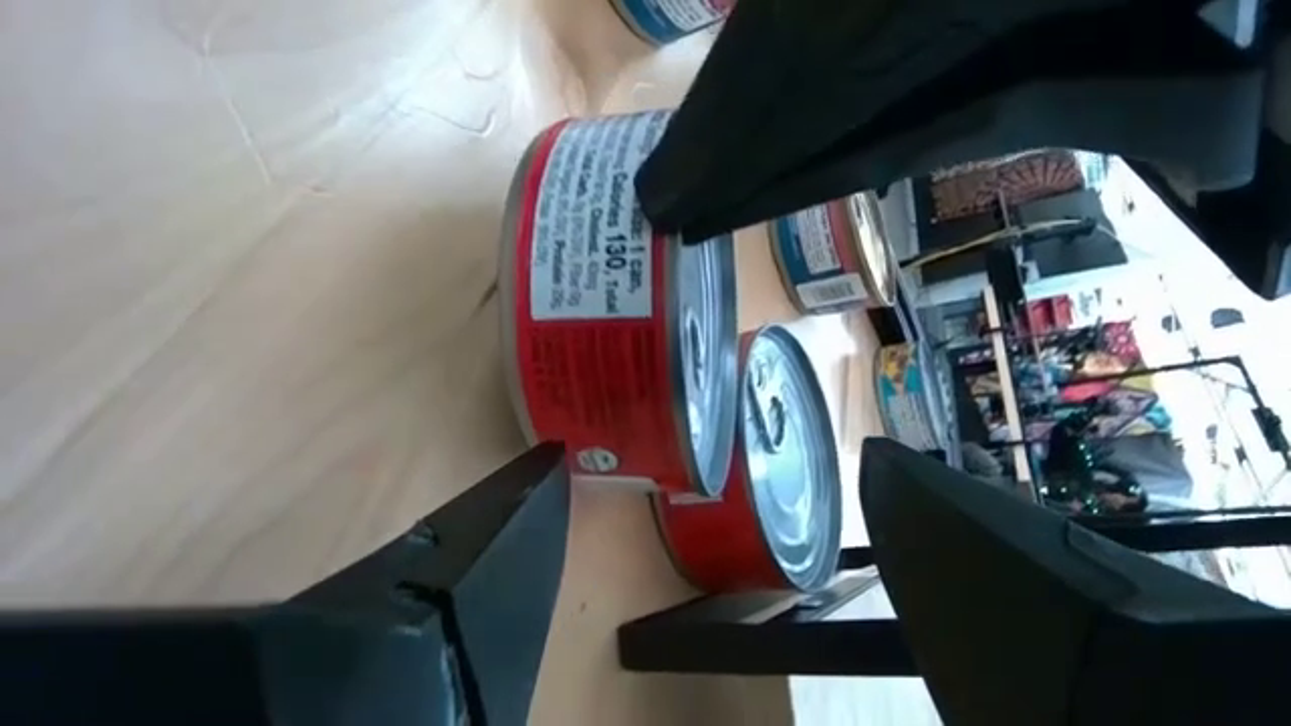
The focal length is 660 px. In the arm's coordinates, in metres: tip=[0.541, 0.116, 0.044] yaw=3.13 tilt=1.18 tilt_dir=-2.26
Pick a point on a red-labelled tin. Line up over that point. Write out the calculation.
Red-labelled tin: pixel (616, 293)
Going straight down, the gripper lands at: (487, 508)
Offset right in the image ~ -0.010 m (measured parallel to the ground, though from here the point appears right of the landing spot)
Offset up in the image ~ 0.033 m
Image right, in the arm's axes = (cos(yaw), sin(yaw)) = (cos(3.13), sin(3.13)) = (-1.000, 0.012)
Image up, in the arm's axes = (-sin(yaw), cos(yaw)) = (-0.012, -1.000)
Move = offset right * image right + offset up * image up = -0.010 * (-1.000, 0.012) + 0.033 * (-0.012, -1.000) = (0.010, -0.033) m
Target = tip + move = (0.541, 0.116) + (0.010, -0.033) = (0.551, 0.083) m
Distance to move = sqrt(0.010**2 + (-0.033)**2) = 0.034 m
Lined up already (within 0.02 m)? 0.034 >= 0.02, so no
